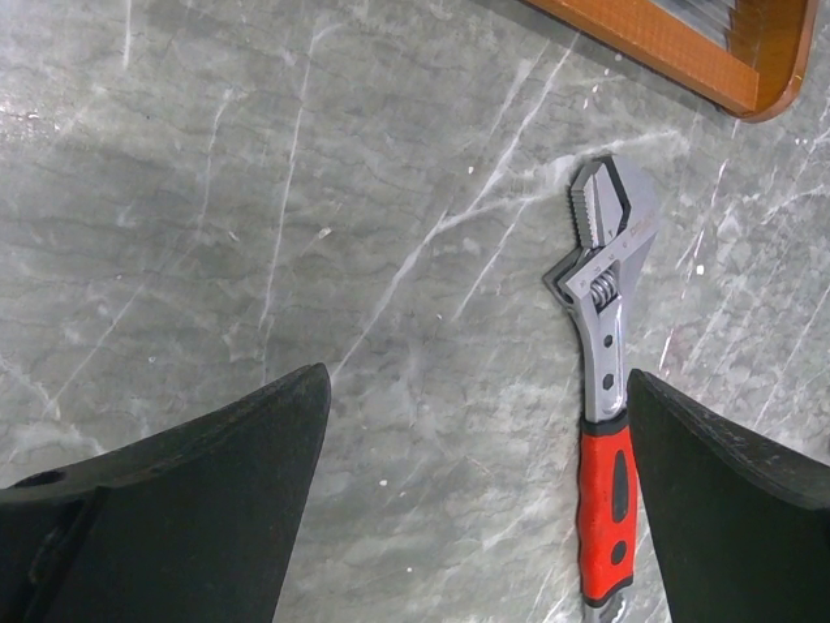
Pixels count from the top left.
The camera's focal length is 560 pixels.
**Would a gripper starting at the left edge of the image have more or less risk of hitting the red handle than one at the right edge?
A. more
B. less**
B. less

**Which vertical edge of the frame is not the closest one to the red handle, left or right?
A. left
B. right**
A. left

